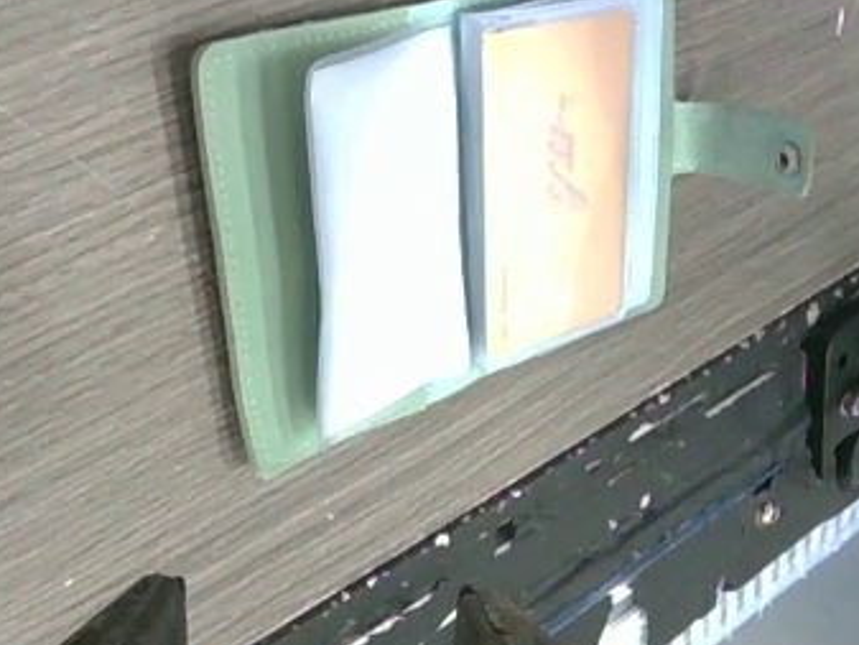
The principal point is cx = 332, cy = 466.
(1) Where in 3D space is the orange credit card, relative to the camera? Use the camera axes x right, y down, z forward and give the answer in cm.
Solution: (5.7, -9.3, 28.6)
